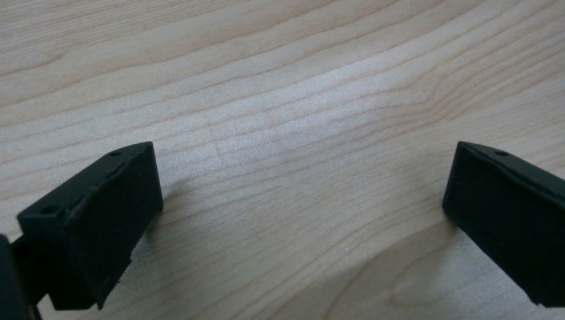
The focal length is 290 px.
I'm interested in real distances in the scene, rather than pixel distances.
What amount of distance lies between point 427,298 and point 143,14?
15.4cm

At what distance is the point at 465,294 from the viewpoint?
86 mm

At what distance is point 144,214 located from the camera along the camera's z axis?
0.252 feet

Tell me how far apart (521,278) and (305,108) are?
7.9 cm

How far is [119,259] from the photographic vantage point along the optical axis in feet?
0.218

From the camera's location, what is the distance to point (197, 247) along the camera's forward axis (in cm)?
9.0

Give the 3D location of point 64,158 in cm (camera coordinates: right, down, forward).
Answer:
(-7.7, -0.1, 10.1)

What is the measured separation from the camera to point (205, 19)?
0.126 m

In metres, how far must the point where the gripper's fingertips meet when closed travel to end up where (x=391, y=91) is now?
0.044

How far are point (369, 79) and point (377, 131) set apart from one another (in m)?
0.024

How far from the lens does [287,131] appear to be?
0.348 feet

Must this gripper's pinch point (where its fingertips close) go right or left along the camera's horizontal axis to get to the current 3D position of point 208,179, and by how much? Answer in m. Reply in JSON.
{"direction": "left", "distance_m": 0.035}

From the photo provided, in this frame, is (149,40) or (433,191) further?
(149,40)

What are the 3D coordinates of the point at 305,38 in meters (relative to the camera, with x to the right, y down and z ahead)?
(0.010, -0.052, 0.123)

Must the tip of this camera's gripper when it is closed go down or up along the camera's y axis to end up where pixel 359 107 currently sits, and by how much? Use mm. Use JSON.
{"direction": "up", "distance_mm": 22}

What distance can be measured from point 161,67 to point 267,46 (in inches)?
1.72

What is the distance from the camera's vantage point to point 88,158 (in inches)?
3.97

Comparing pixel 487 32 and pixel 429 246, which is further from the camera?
pixel 487 32

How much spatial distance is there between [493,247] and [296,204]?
0.177 feet

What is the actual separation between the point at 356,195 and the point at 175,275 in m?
0.063

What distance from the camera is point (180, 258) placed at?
3.50 inches

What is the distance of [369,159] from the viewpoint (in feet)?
0.336

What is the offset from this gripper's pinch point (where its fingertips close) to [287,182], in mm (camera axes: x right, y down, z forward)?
(-8, 5, -13)

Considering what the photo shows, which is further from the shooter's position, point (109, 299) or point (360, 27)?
point (360, 27)

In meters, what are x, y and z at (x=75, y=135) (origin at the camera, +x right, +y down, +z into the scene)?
(-0.075, -0.009, 0.104)
